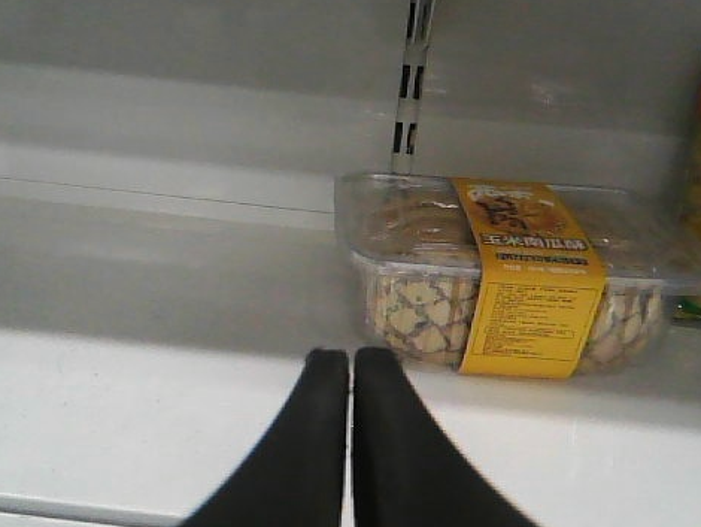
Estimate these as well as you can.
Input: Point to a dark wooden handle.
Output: Dark wooden handle not visible
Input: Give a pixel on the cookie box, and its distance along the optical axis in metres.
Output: (515, 278), 0.44 m
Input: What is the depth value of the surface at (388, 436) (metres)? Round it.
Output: 0.09 m
